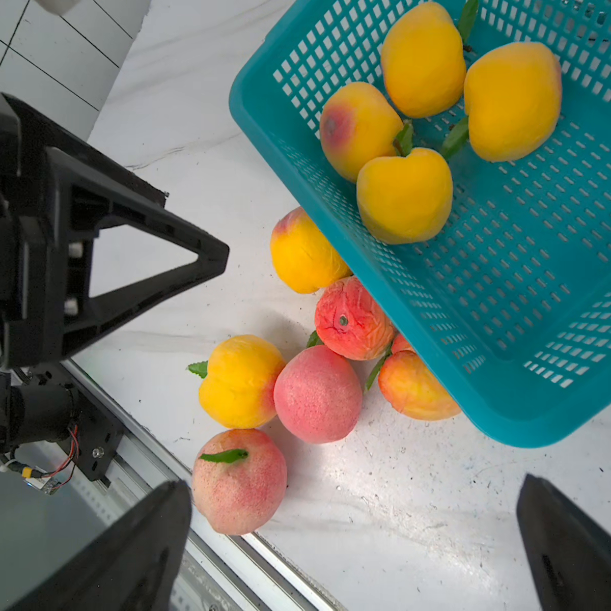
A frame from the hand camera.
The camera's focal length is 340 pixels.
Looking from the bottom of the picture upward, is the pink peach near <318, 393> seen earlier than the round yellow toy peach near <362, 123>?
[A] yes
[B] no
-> A
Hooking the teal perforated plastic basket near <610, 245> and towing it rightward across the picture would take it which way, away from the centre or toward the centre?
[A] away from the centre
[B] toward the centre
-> A
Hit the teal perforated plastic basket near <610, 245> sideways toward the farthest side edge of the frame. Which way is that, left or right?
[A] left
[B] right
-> A
